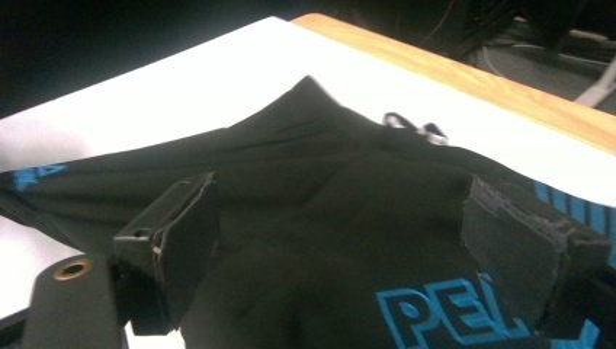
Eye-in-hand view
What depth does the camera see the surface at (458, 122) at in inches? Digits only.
12.9

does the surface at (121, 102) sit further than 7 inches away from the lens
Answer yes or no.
Yes.

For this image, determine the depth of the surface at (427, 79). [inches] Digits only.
15.3

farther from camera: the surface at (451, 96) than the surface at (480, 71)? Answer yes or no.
No.

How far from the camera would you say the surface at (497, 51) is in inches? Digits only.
61.9

